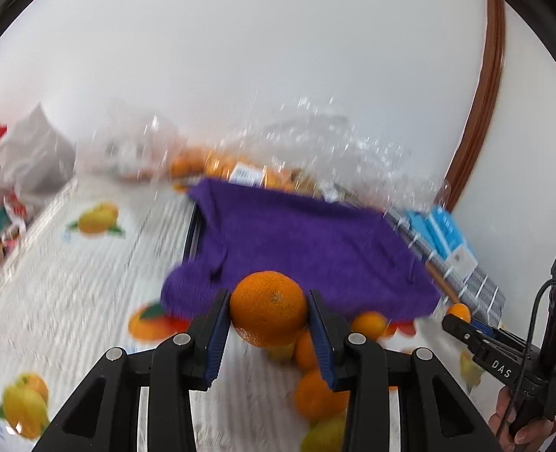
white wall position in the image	x=272, y=68
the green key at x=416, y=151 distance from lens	Not in view.
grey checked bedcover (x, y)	No grey checked bedcover in view.
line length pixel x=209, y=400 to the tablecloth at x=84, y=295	14.9 cm.
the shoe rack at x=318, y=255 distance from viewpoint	No shoe rack in this image.
